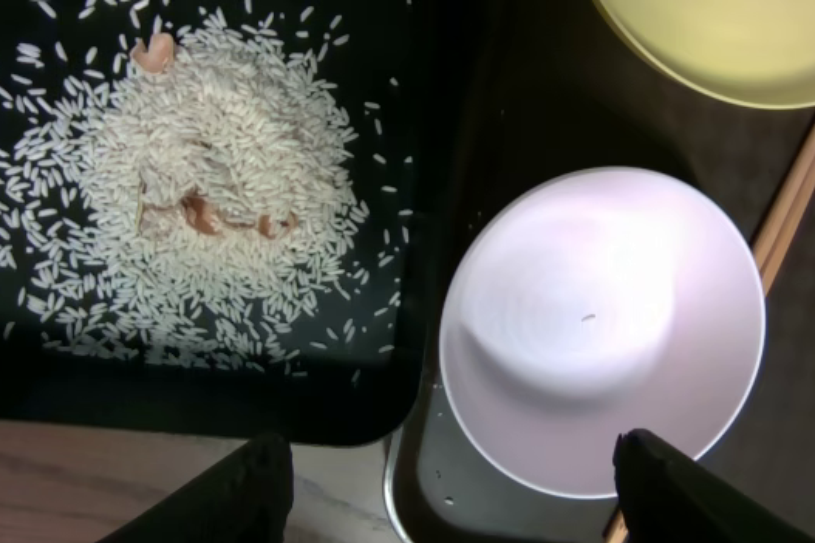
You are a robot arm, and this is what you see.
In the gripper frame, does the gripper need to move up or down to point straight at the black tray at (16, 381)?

Down.

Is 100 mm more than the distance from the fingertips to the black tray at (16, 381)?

No.

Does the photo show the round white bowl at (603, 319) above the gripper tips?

Yes.

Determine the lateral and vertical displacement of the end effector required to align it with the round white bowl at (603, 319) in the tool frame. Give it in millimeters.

68 mm right / 41 mm down.

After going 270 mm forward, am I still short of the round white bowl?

No.

